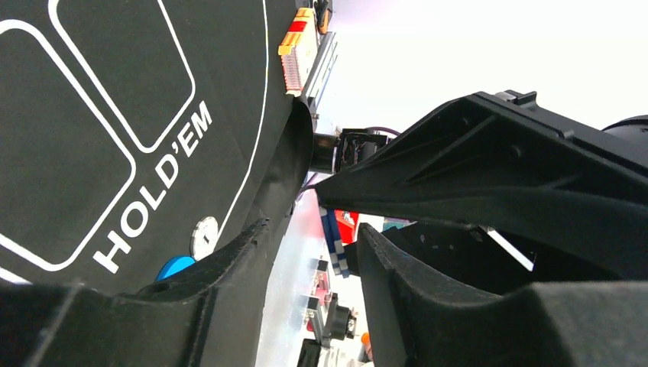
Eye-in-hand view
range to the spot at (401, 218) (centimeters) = 13.0
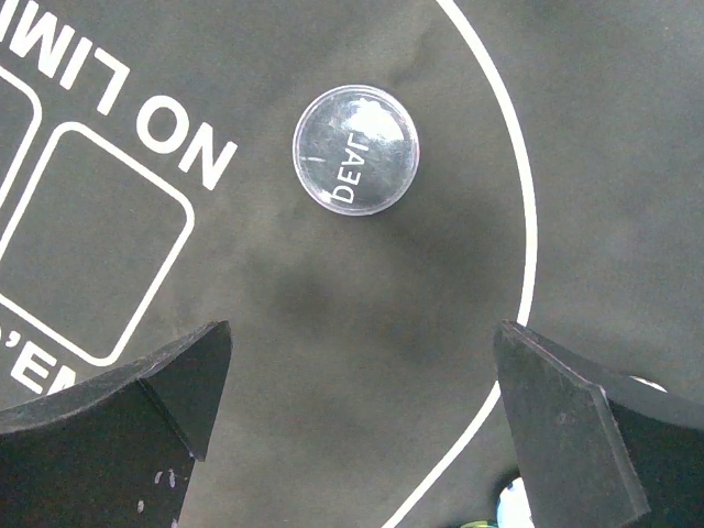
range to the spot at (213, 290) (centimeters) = 21.1
